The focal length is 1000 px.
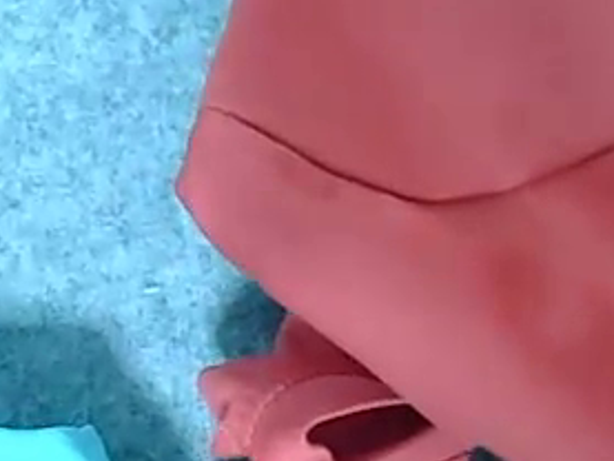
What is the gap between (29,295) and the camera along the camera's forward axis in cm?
22.7

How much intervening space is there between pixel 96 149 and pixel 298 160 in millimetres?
49

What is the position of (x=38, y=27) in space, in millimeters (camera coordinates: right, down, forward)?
(-57, -43, 220)

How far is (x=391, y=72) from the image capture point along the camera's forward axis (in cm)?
20.9

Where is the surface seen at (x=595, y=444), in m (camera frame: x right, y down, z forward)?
(0.056, 0.042, 0.193)

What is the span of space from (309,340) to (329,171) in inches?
1.37

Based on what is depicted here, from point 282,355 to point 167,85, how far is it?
6.4cm

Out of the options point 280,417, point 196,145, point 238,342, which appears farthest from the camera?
point 238,342

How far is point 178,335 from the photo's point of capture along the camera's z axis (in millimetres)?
227

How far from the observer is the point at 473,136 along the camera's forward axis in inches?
8.22

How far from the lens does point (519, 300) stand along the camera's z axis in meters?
0.20

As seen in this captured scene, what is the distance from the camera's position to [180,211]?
22.4 centimetres

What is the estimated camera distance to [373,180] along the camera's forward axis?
203 mm

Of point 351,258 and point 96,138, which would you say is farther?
point 96,138

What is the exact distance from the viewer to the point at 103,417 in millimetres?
230

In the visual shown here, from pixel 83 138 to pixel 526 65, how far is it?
0.10 meters

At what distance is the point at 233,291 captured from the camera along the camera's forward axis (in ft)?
0.74

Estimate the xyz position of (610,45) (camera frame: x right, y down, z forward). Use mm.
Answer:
(62, -38, 209)

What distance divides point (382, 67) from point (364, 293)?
49mm

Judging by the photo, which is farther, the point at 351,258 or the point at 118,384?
the point at 118,384

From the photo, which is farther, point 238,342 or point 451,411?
point 238,342

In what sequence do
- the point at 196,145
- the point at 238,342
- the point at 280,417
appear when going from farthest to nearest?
the point at 238,342 > the point at 196,145 > the point at 280,417

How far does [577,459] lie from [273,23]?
0.11 meters
